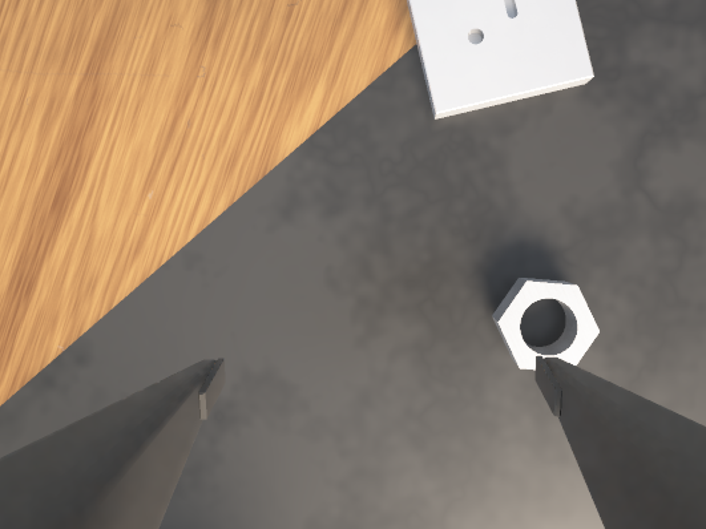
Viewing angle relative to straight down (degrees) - 6°
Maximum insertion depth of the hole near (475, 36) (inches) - 0.2 inches
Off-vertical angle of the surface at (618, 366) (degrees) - 90°
